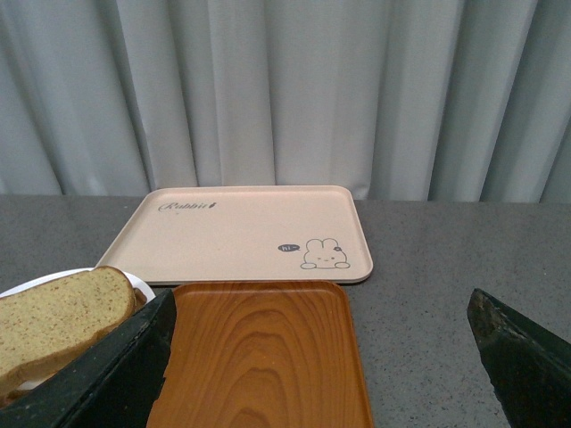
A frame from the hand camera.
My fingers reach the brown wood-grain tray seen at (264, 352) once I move 0.031 m to the left, 0.235 m down and 0.172 m forward.
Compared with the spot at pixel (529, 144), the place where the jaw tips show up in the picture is lower.
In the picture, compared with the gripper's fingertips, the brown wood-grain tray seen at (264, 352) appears lower.
